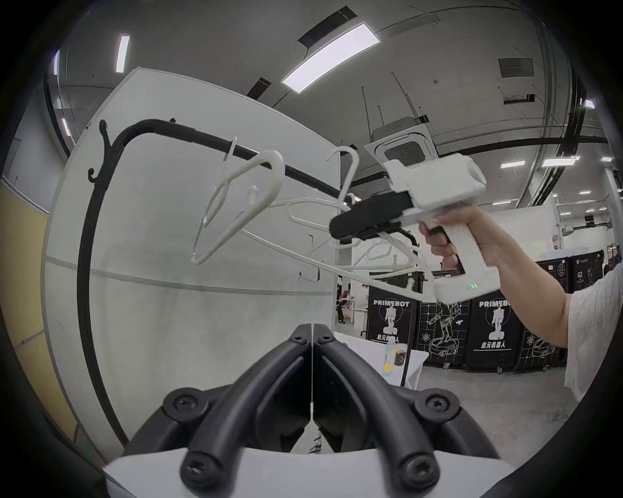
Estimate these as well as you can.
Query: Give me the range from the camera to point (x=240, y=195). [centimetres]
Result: 57.5 cm
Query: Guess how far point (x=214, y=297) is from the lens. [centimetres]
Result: 48.2 cm
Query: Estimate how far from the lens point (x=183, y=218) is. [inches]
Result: 17.4 in
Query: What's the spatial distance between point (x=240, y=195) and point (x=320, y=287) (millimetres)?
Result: 466 mm
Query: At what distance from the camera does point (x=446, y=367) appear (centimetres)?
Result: 164.1 cm
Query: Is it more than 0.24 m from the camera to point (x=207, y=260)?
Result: Yes
